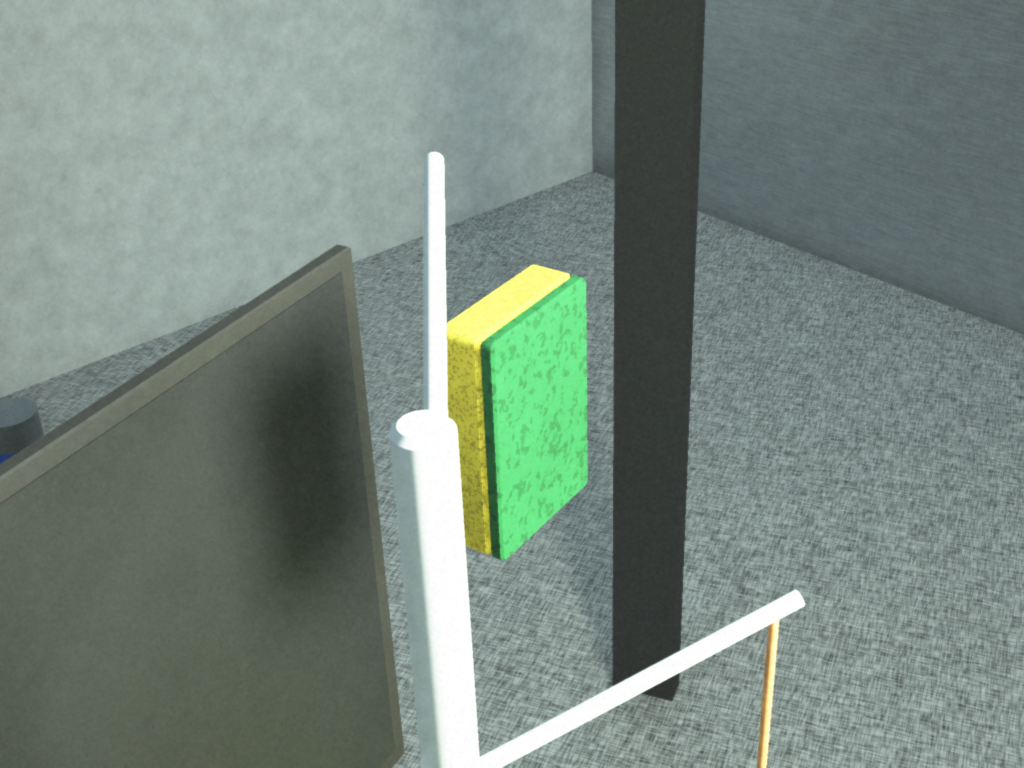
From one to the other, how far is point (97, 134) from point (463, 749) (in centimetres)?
292.9

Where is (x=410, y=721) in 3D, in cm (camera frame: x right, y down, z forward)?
(-16.6, 55.2, 221.0)

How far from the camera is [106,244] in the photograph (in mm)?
3179

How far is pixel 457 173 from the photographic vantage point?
383.0cm

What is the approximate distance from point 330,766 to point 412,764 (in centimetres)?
146.7

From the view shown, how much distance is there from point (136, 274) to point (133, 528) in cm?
284.6

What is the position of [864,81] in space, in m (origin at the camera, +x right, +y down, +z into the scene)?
(0.863, -0.741, 3.310)

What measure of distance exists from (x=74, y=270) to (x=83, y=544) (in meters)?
2.79

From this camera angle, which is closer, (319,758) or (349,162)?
(319,758)

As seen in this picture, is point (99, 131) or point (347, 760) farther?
point (99, 131)

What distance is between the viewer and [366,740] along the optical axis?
2.452ft

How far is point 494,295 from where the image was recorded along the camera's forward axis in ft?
1.65

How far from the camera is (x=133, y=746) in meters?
0.57

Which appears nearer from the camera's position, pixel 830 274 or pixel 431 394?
pixel 431 394

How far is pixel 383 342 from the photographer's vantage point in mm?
3307

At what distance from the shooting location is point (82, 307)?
3.20 m

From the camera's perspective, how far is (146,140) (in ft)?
10.33
